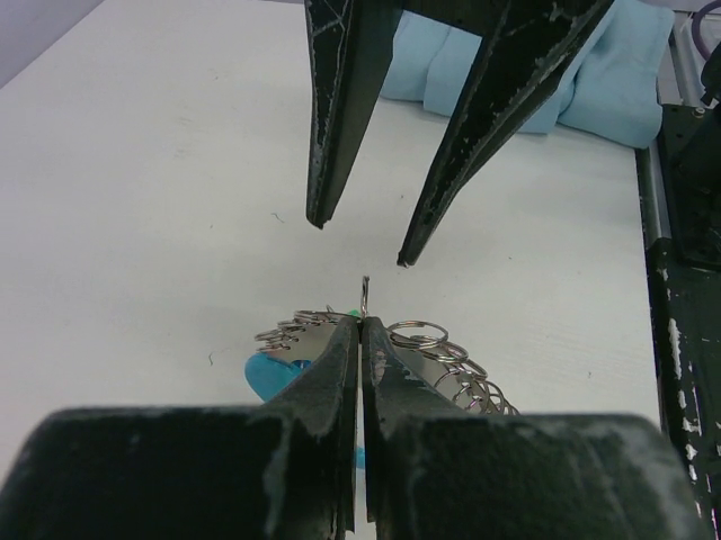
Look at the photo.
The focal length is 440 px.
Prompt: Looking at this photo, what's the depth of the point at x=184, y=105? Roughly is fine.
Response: ~48 cm.

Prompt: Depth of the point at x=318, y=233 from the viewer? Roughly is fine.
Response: ~38 cm.

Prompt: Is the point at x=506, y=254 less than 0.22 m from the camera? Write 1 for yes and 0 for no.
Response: 0

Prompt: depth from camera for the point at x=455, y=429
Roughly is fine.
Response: ~3 cm.

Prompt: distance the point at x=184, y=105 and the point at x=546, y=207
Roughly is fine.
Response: ~39 cm.

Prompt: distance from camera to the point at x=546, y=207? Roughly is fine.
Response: ~39 cm.

